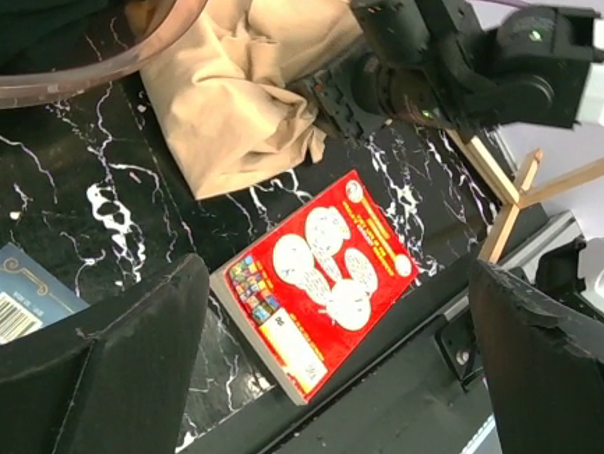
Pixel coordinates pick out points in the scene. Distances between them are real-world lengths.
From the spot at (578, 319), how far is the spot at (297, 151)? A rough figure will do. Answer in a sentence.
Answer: The real-world distance between the spot at (578, 319) and the spot at (297, 151) is approximately 43 cm.
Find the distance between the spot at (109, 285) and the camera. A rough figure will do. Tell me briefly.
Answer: The spot at (109, 285) is at a depth of 41 cm.
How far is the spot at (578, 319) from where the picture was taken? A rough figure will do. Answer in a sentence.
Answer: The distance between the lens and the spot at (578, 319) is 10 cm.
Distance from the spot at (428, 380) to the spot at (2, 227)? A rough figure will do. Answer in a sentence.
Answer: Taking depth into account, the spot at (2, 227) and the spot at (428, 380) are 40 cm apart.
